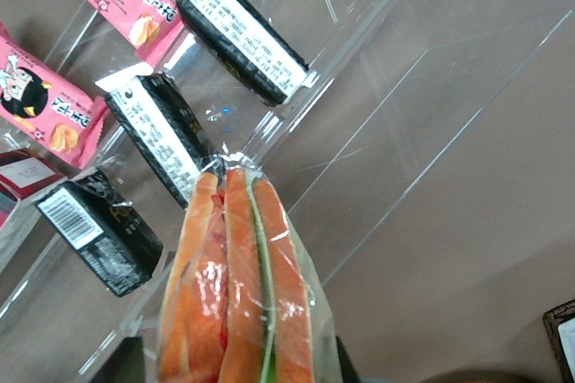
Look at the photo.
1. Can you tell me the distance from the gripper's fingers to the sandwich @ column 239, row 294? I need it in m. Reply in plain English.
The sandwich @ column 239, row 294 is located 0.037 m from the end effector's fingertips.
